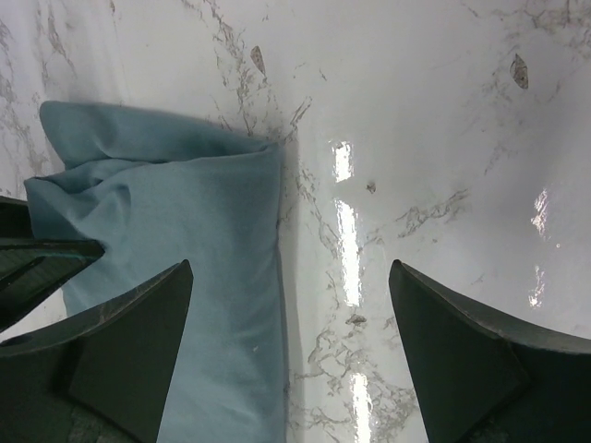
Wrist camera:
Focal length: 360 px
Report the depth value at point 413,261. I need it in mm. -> It's about 191 mm away.
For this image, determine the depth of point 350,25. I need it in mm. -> Roughly 173 mm from the viewpoint.
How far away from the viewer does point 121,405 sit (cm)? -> Somewhere near 9.0 cm.
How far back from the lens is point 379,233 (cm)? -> About 19.5 cm from the camera.
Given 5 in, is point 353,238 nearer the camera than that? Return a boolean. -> false
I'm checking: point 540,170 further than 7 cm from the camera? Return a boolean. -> true
